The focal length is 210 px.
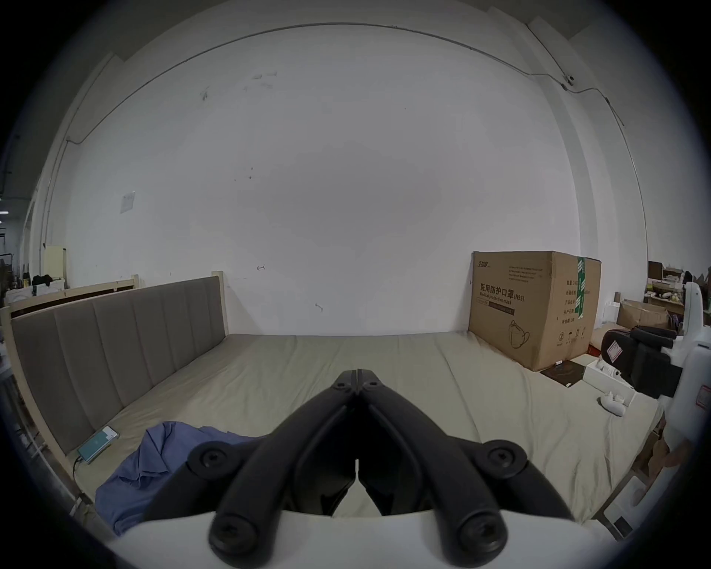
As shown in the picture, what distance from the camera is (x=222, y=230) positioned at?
1.071 m

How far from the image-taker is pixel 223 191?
1.041 meters

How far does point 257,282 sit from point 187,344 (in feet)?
1.715

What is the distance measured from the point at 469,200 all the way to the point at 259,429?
1.477 m

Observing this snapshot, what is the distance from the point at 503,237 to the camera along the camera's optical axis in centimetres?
115.3

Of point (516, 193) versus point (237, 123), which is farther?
point (516, 193)

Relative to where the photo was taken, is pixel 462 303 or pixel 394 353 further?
pixel 462 303

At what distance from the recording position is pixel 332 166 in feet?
3.492

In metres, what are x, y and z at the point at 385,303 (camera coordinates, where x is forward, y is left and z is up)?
(1.173, -0.166, -0.103)

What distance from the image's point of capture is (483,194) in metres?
1.109

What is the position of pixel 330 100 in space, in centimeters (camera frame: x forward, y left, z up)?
(99.9, 16.0, 118.6)

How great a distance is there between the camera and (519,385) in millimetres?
547

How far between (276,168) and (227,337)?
1.022 metres

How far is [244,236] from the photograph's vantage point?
1.085 meters

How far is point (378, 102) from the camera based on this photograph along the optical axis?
1010 millimetres

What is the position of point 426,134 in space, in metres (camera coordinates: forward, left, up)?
(1.048, -0.442, 0.942)

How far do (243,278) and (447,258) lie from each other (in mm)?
1198

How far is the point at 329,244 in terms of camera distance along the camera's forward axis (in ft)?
3.675

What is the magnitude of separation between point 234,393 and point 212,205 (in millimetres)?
1095

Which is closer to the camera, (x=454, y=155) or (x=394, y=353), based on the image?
(x=394, y=353)

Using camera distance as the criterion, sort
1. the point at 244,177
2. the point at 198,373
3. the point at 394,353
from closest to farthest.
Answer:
the point at 198,373
the point at 394,353
the point at 244,177

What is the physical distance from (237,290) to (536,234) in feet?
6.821

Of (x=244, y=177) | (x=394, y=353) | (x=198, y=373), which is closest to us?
(x=198, y=373)
